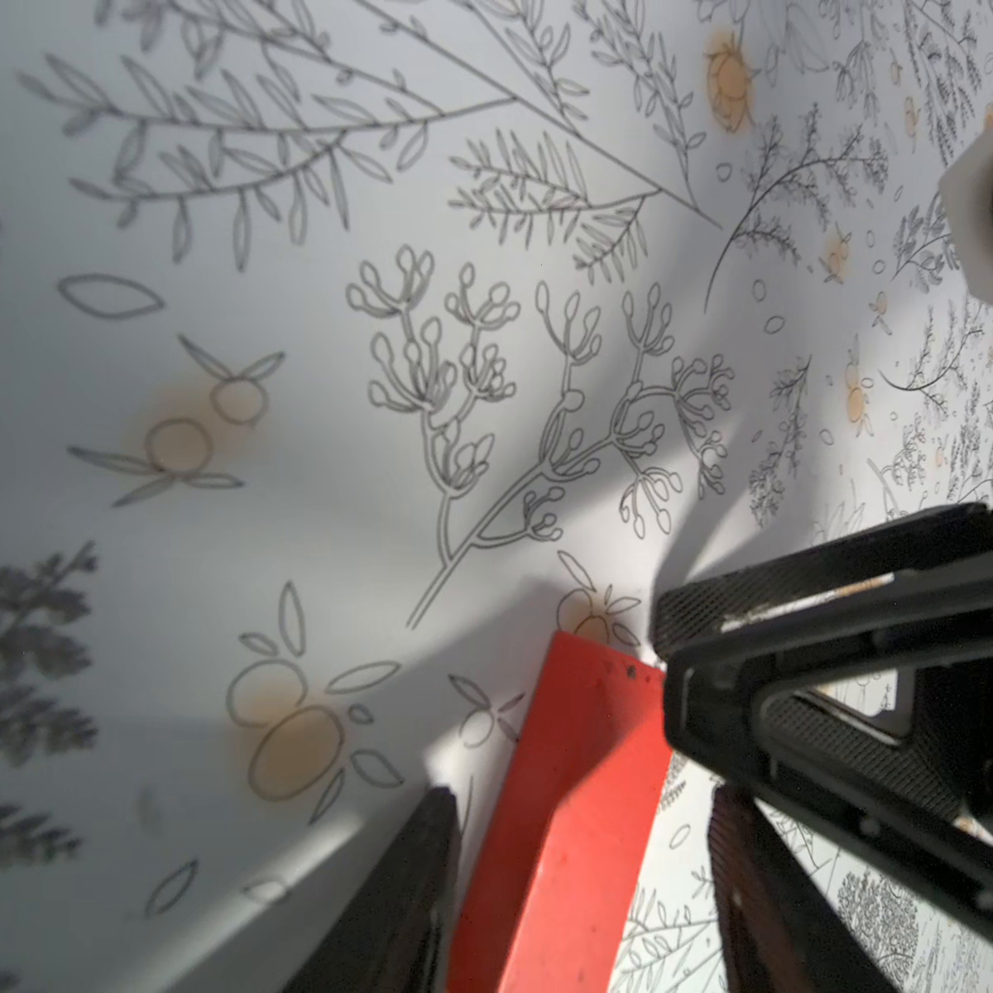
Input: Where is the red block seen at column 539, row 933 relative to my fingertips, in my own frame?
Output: 0.007 m left; 0.018 m down; 0.009 m back.
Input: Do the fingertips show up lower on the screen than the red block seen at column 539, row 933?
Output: No.
